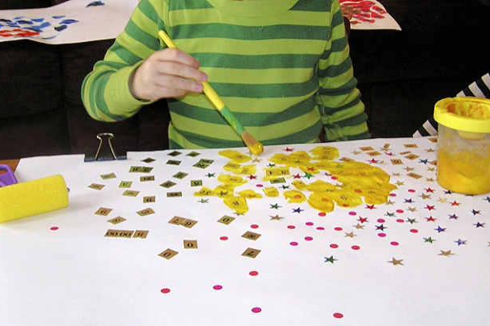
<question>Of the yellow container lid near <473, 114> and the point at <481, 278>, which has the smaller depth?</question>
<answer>point at <481, 278></answer>
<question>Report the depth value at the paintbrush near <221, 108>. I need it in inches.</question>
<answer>38.1</answer>
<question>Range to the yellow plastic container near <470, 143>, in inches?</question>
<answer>35.2</answer>
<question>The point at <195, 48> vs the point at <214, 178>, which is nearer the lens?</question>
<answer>point at <214, 178></answer>
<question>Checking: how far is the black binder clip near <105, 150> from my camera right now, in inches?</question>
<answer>38.8</answer>
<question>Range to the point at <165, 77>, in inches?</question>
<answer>37.4</answer>
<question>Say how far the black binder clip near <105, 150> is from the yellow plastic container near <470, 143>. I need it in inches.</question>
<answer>15.6</answer>
